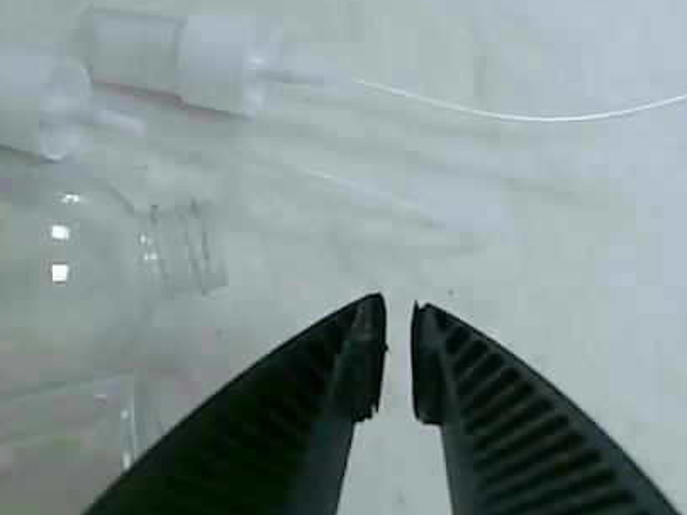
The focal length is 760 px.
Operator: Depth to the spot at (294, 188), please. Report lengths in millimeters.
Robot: Close to 205 mm.
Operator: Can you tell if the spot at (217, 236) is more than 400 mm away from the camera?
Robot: Nope
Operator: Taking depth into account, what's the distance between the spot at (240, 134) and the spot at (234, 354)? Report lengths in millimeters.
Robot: Straight line: 61 mm.
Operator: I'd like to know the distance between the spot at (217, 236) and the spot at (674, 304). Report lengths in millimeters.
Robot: approx 121 mm
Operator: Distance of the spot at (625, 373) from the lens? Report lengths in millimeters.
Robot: Maybe 189 mm.
